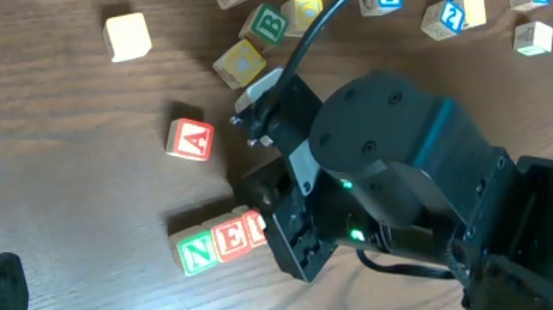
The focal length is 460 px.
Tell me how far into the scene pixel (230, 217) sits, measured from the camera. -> 393 mm.
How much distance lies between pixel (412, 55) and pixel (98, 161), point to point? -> 351 mm.
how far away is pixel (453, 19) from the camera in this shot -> 499 mm.
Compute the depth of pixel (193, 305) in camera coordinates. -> 405 mm.
